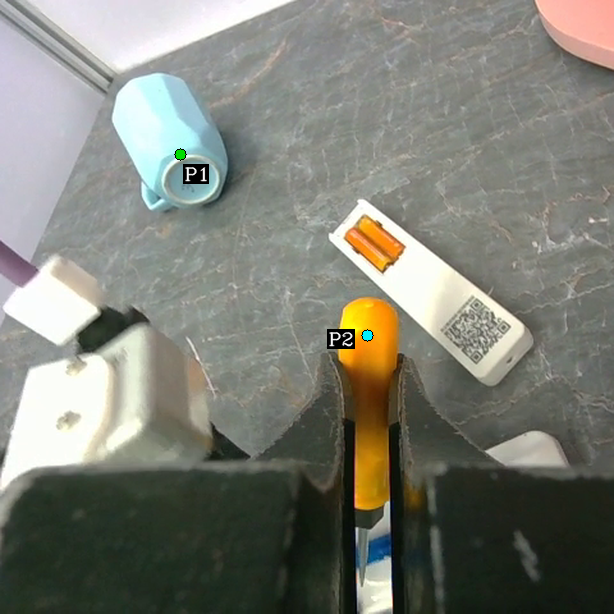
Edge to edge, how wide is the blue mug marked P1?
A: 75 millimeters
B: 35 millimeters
A
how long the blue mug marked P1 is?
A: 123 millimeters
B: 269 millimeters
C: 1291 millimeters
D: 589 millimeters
A
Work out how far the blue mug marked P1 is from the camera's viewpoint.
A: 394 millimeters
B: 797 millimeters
A
